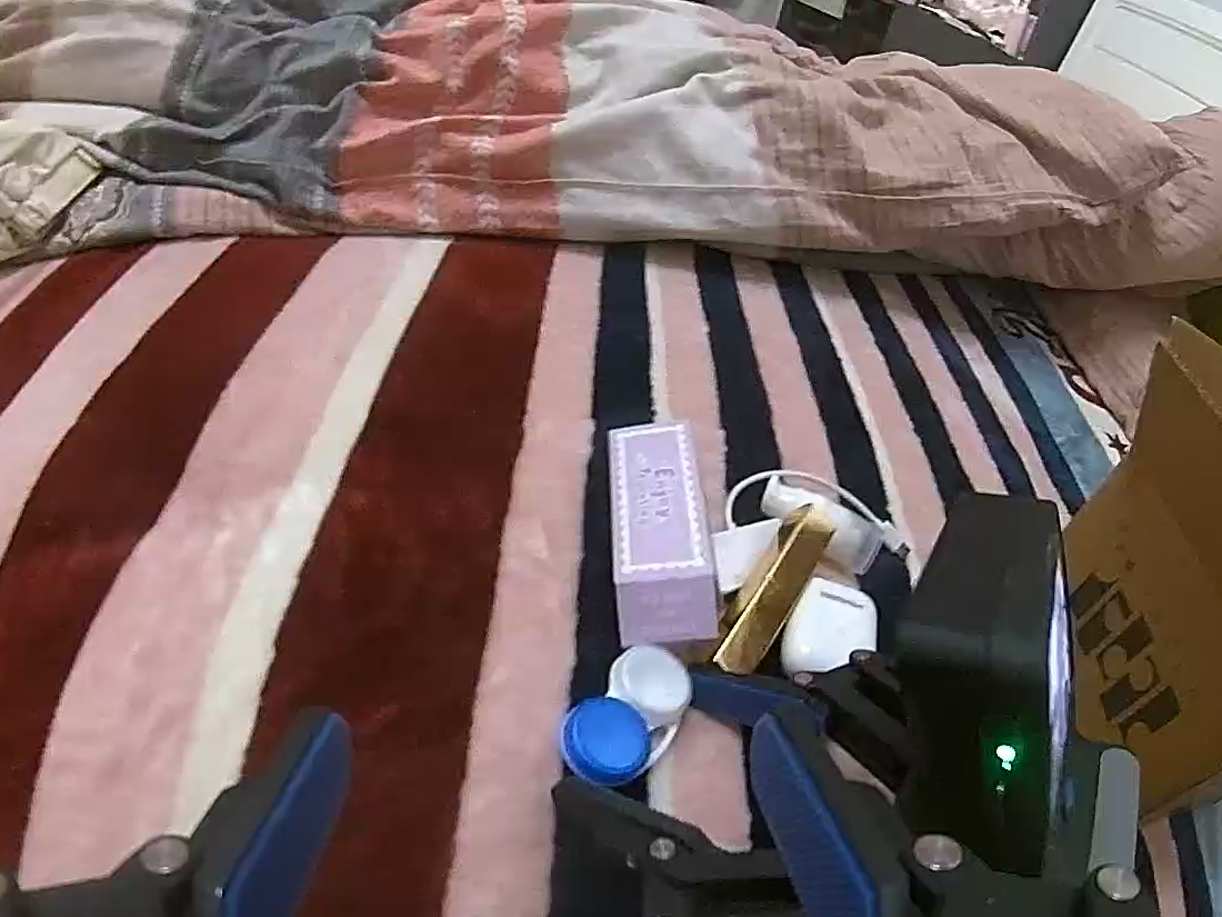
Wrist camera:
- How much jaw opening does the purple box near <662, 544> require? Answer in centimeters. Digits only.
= 3.7
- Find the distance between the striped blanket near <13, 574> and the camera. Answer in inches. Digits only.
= 8.7
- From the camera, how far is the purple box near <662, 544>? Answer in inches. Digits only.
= 10.0
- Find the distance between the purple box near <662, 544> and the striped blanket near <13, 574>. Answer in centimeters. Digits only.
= 27.1
